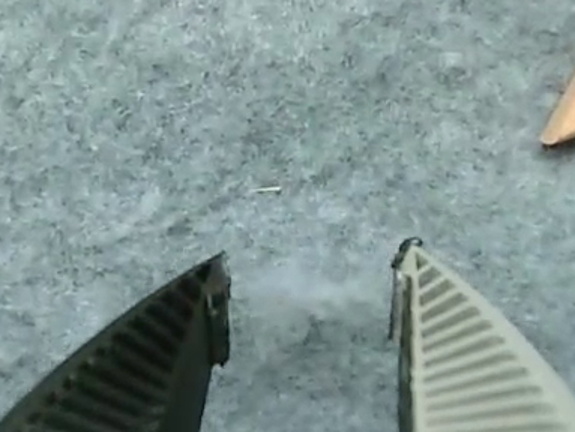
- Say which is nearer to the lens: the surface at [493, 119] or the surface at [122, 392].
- the surface at [122, 392]
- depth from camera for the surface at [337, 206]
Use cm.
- around 13.4 cm
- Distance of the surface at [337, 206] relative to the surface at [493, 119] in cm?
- around 3.4 cm
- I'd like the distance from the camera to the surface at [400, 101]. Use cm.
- around 12.9 cm
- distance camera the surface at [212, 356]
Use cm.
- around 12.1 cm
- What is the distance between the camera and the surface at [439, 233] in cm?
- around 13.3 cm
